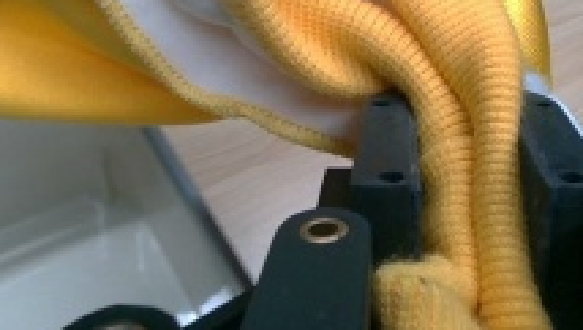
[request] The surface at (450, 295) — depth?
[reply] 7.6 centimeters
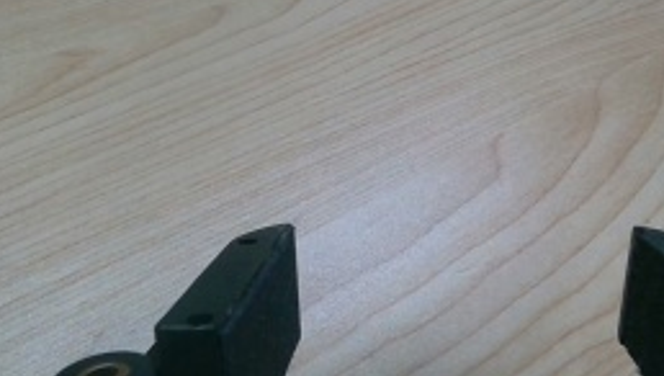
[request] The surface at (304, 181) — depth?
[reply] 17.0 centimeters
